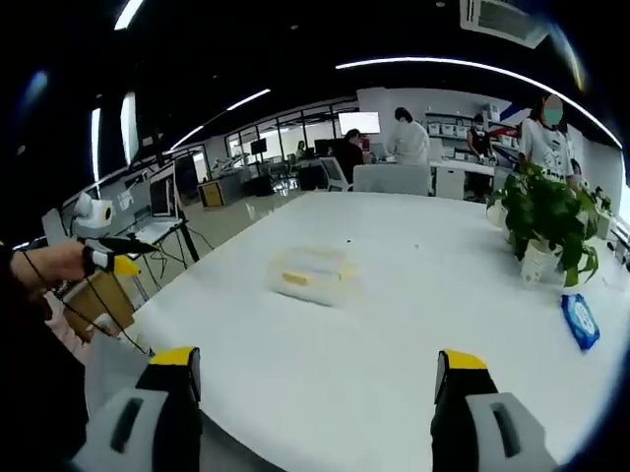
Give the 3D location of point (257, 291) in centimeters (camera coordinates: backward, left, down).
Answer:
(-49.4, 14.7, 9.7)

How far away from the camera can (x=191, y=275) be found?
2.006 ft

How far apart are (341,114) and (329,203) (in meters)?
2.234

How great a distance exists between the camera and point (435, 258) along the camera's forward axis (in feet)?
1.641

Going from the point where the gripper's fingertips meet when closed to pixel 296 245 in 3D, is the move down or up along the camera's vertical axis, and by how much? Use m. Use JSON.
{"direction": "up", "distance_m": 0.079}

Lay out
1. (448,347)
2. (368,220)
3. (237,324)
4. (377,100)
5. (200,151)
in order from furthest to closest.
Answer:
(200,151)
(377,100)
(368,220)
(237,324)
(448,347)

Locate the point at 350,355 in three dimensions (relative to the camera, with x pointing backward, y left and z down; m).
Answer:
(-0.308, -0.056, 0.169)

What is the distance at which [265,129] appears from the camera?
5328 millimetres

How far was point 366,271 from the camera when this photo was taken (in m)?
0.501

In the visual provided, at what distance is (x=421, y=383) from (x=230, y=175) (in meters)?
5.447

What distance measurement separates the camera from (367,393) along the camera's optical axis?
0.797 ft

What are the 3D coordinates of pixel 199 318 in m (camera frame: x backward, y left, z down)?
(-0.429, 0.286, 0.160)

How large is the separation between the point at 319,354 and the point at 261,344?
0.113 meters

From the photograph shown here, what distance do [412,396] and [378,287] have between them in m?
0.258

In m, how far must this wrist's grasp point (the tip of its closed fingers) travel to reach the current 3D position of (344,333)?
0.245

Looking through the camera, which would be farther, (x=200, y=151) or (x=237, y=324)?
(x=200, y=151)

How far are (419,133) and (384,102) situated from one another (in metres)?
2.882

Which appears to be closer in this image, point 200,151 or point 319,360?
point 319,360

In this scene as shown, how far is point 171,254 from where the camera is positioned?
2.801 meters

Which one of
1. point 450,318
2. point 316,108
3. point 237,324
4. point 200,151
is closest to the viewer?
point 450,318

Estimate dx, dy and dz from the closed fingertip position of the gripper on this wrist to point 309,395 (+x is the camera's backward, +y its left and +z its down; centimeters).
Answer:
(-12.6, 2.2, 15.7)

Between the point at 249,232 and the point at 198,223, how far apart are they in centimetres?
391.9

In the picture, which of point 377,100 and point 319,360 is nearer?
point 319,360

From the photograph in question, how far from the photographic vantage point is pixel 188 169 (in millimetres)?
5336

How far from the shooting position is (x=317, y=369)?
29.5 centimetres

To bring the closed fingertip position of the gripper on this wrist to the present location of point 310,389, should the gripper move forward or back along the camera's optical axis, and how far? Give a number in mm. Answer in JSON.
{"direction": "forward", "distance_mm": 136}

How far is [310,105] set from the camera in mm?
4774
